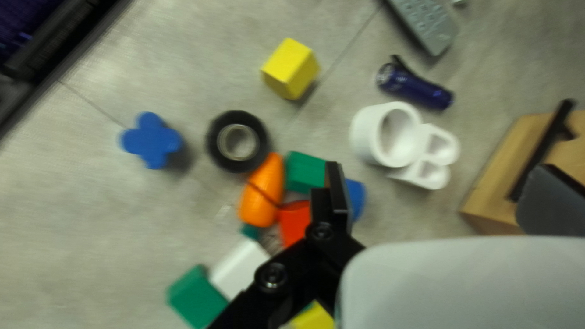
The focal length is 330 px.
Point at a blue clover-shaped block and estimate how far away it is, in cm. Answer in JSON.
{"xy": [151, 141], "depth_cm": 25.1}
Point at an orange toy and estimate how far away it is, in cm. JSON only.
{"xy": [260, 199], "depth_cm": 29.0}
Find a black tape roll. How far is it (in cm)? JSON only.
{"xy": [238, 146], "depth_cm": 28.8}
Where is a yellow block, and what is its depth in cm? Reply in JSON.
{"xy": [289, 70], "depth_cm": 28.6}
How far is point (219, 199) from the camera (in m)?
0.312
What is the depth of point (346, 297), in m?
0.072
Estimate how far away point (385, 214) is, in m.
0.375
